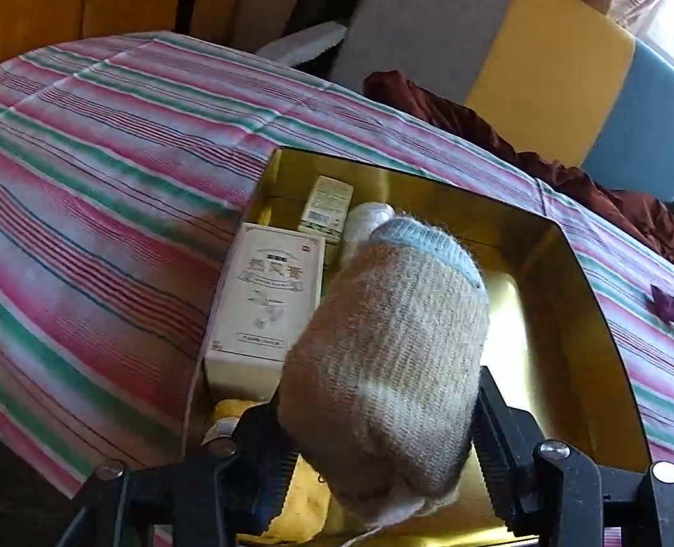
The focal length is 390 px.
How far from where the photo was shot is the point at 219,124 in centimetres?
39.8

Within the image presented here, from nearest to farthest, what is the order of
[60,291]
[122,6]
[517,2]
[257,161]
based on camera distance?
1. [60,291]
2. [257,161]
3. [122,6]
4. [517,2]

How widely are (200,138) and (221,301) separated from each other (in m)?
0.253

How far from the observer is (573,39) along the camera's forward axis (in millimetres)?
764

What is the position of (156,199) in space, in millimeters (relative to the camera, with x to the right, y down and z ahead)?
(-154, -61, 301)

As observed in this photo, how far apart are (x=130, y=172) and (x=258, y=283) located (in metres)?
0.210

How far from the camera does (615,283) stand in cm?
39.7

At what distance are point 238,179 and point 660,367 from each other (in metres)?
0.490

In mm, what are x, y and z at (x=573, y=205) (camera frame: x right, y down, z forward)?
(352, -103, 502)

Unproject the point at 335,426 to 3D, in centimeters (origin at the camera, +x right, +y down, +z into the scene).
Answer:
(-0.1, 3.3, 8.1)

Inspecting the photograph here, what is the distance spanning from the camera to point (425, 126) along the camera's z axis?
524 mm

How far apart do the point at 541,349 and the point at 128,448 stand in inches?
12.15

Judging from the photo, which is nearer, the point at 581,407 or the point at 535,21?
the point at 581,407

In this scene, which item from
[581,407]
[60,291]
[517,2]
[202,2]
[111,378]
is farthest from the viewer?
[202,2]

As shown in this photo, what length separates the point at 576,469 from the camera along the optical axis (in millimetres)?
61

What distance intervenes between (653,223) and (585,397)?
64.6 centimetres

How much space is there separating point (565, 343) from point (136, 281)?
13.53 inches

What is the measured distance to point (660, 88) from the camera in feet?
2.434

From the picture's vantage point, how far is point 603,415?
0.231m

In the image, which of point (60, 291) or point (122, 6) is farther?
point (122, 6)

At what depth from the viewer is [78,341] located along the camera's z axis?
0.664ft

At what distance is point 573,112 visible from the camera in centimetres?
85.5

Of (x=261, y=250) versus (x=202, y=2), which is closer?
(x=261, y=250)
